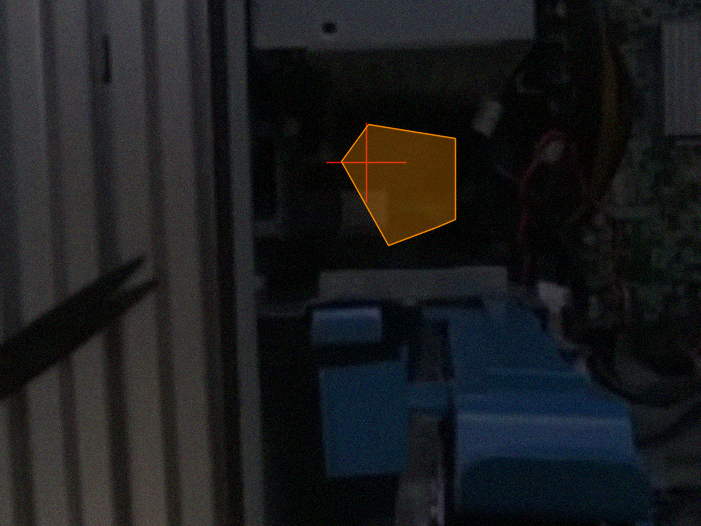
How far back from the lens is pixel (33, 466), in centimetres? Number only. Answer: 39.3
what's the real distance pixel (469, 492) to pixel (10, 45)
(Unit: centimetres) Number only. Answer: 33.5
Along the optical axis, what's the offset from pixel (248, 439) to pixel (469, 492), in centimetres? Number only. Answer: -12.1
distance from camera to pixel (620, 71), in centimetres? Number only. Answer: 29.6
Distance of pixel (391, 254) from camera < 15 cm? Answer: no
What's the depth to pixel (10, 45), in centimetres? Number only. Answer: 38.6
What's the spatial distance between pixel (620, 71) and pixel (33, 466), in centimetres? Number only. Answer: 26.4
